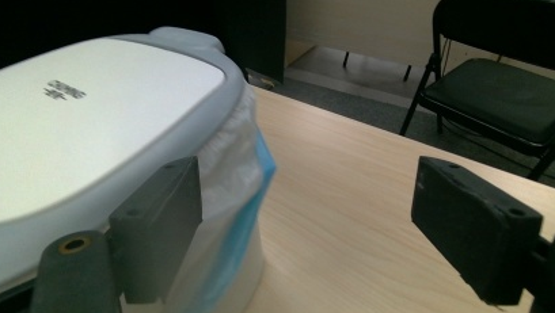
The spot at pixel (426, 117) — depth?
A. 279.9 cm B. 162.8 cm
B
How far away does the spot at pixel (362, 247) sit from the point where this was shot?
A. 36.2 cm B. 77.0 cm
A
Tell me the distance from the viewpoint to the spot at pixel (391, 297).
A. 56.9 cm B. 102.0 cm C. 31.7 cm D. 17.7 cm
C
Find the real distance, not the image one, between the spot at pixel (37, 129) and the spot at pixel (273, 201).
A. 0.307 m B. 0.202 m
A
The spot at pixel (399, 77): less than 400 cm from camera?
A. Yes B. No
A
